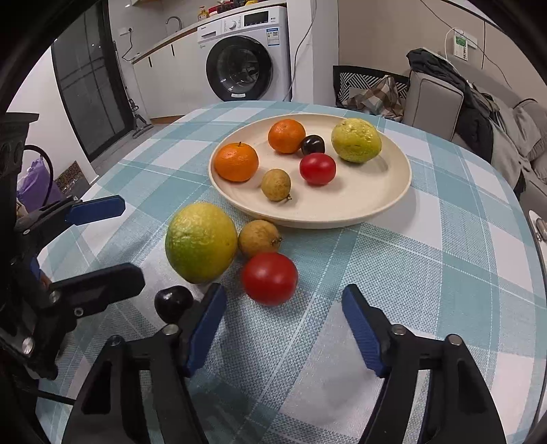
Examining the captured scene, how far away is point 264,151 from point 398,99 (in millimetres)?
1528

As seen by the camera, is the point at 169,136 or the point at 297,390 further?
the point at 169,136

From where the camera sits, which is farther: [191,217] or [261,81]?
[261,81]

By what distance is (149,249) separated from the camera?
17.0 centimetres

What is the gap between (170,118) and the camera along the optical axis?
5.615ft

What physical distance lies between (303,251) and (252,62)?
1.43 metres

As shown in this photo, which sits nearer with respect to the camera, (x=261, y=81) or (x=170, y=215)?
(x=170, y=215)

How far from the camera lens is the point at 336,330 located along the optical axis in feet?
0.39

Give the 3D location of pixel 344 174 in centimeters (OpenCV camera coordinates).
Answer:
(6.4, -6.4, 20.8)

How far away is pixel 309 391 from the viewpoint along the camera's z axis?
95 millimetres

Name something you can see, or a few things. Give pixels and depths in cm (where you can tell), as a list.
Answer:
- washing machine [239, 68]: 106.6 cm
- cream plate [386, 202]
- large green-yellow citrus [201, 243]: 11.5 cm
- dark plum [173, 303]: 10.9 cm
- red tomato [270, 278]: 11.3 cm
- small brown fruit [259, 238]: 13.6 cm

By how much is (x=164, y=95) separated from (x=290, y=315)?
227.9 cm

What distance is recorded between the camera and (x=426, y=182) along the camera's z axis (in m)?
0.20

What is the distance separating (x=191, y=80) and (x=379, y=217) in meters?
1.83

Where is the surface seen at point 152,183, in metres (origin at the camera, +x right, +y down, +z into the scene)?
(-0.183, -0.073, 0.245)

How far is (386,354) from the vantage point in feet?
0.20

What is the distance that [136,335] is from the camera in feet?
0.38

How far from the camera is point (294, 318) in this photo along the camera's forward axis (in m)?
0.12
